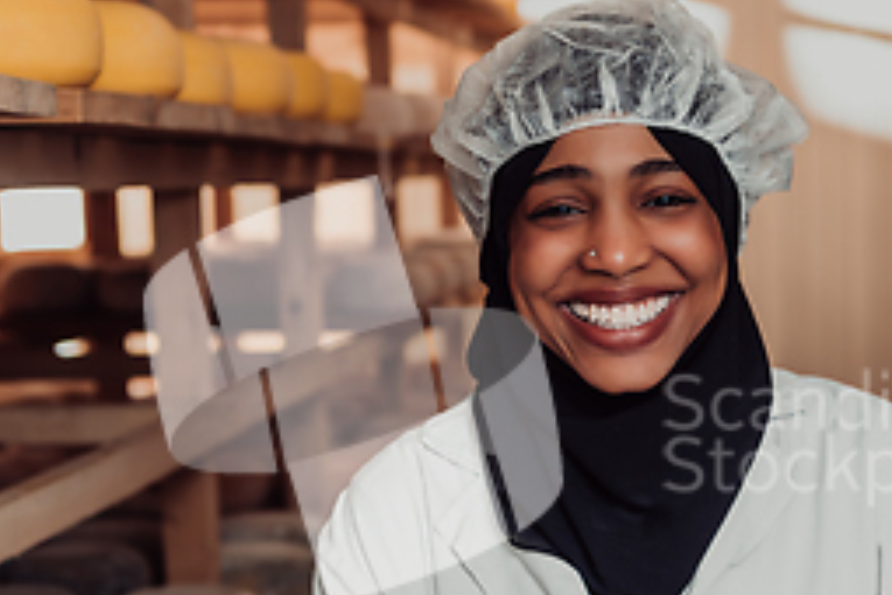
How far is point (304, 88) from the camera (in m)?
3.546
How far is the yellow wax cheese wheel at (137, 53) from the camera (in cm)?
246.9
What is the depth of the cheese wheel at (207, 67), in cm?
280.7
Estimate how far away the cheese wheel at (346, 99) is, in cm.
384.4
